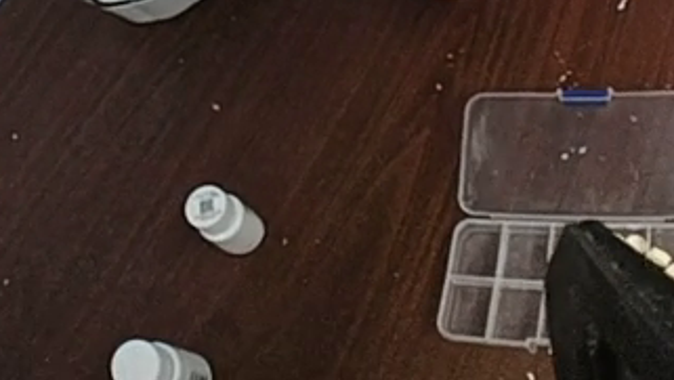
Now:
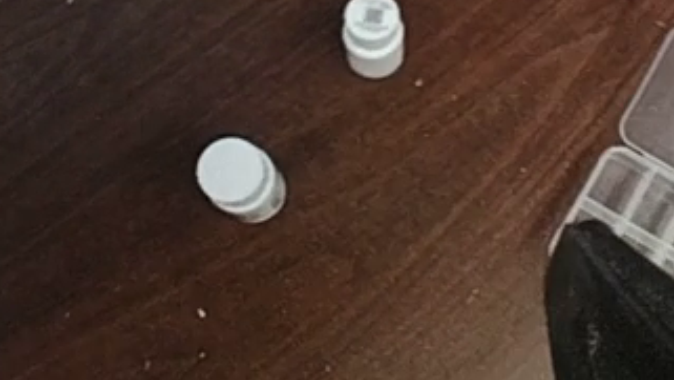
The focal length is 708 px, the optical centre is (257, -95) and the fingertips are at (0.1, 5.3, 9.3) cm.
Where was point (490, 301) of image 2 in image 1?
out of view
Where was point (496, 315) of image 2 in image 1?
out of view
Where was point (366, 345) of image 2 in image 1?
out of view
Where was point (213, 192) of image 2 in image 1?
out of view
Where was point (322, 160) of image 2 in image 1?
[230, 333]
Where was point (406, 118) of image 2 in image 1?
[285, 273]
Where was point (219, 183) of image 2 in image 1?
[130, 379]
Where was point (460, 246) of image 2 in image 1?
[368, 358]
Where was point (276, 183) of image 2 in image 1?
[191, 365]
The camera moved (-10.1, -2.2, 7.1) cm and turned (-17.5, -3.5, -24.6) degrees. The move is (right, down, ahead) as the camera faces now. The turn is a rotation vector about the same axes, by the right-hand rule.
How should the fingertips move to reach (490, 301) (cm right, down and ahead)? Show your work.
Match in image 1: out of view, so can't triangulate
Estimated depth ≈ 28.4 cm
Right of the camera ≈ 10.9 cm
Down from the camera ≈ 18.5 cm
Offset = (right, down, depth) - fingertips = (10.9, 18.5, 28.4) - (0.1, 5.3, 9.3) = (10.8, 13.2, 19.1) cm
Would the fingertips close on that exact spot? no
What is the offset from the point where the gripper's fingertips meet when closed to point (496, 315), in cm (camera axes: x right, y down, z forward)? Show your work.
Match in image 1: out of view, so can't triangulate
Estimated depth ≈ 28.0 cm
Right of the camera ≈ 11.2 cm
Down from the camera ≈ 19.2 cm
Offset = (right, down, depth) - fingertips = (11.2, 19.2, 28.0) - (0.1, 5.3, 9.3) = (11.1, 13.9, 18.7) cm
Would the fingertips close on that exact spot? no
